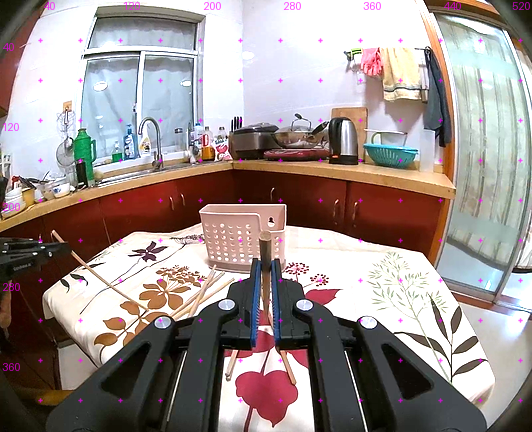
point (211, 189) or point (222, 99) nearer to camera point (211, 189)
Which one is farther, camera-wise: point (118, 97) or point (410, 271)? point (118, 97)
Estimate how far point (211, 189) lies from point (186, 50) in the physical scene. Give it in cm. 144.8 centimeters
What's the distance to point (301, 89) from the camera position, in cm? 132.1 centimeters
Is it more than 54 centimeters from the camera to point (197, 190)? yes
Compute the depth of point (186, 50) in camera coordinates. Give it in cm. 132.3 centimeters
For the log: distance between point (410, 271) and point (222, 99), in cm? 186.1 centimeters
